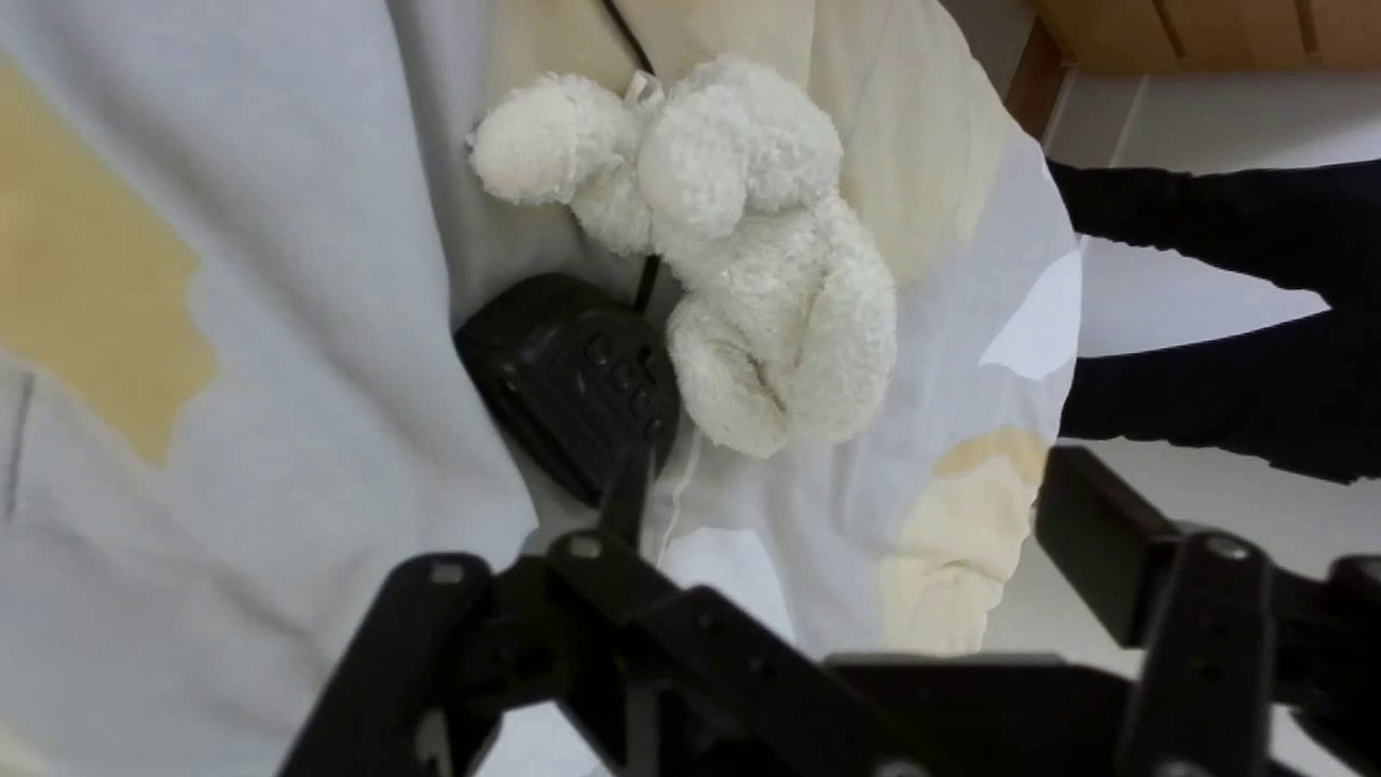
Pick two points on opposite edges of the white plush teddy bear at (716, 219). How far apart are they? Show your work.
Real size: about 16.6 cm
Edges: (595, 83), (880, 403)
Size in pixels = sqrt((880 - 595)^2 + (403 - 83)^2) = 429 px
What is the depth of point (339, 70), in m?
0.227
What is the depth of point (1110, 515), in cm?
13.4
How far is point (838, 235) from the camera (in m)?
0.303
